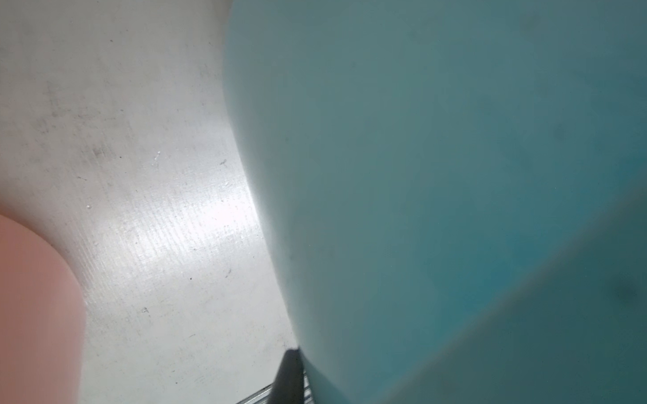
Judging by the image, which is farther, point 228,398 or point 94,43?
point 228,398

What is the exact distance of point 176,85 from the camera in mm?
201

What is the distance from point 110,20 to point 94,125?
61 mm

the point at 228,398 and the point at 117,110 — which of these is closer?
the point at 117,110

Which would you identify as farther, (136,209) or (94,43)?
(136,209)

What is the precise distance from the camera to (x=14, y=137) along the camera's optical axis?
0.17 metres

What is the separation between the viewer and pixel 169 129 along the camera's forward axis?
21.0 cm

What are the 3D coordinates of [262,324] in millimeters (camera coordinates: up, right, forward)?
(-126, -68, 330)

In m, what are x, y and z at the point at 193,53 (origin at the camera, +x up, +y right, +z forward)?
(0.094, -0.088, 0.198)

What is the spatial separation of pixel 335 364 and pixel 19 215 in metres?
0.23

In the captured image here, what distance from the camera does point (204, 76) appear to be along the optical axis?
0.21 metres

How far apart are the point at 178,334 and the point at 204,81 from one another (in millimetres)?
220

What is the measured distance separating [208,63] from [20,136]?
11.8cm

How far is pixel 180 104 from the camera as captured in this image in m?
0.21

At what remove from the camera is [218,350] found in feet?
1.04

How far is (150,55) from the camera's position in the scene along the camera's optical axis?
188 mm

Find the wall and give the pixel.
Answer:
[448, 161]

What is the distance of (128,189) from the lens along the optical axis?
21.4 centimetres
